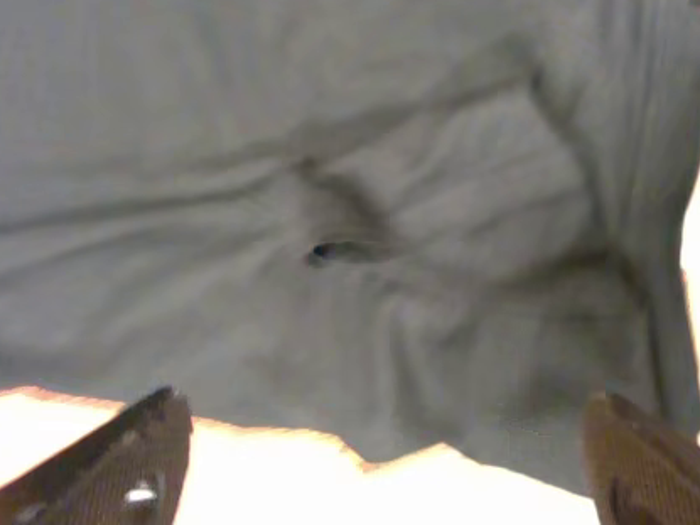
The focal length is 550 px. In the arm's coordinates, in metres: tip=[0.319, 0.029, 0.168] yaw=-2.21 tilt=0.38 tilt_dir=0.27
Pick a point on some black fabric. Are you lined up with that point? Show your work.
Black fabric: at (275, 159)
Spot straight below the gripper: (498, 220)
Gap right in the picture ≈ -0.118 m
Gap up in the picture ≈ 0.025 m
Picture right, in the arm's axes = (cos(yaw), sin(yaw)) = (cos(-2.21), sin(-2.21)) = (-0.597, -0.803)
Picture up, in the arm's axes = (-sin(yaw), cos(yaw)) = (0.803, -0.597)
Move = gap right * picture right + gap up * picture up = -0.118 * (-0.597, -0.803) + 0.025 * (0.803, -0.597) = (0.091, 0.080) m
New position = tip + move = (0.319, 0.029) + (0.091, 0.080) = (0.410, 0.109) m
Length of the move = sqrt(0.091^2 + 0.080^2) = 0.121 m
Lined up (within 0.02 m)? 0.121 >= 0.02, so no
